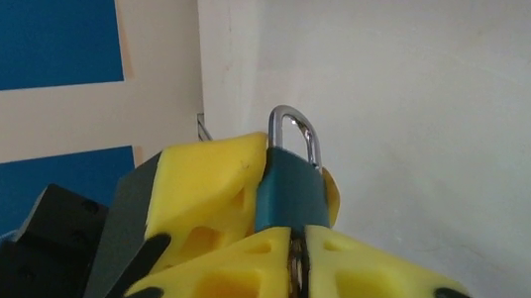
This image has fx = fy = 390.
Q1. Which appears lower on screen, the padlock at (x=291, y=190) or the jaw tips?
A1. The jaw tips are lower in the picture.

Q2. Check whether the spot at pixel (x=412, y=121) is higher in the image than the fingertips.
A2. Yes.

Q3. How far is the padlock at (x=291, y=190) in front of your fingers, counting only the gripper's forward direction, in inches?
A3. The padlock at (x=291, y=190): 0.6 inches.

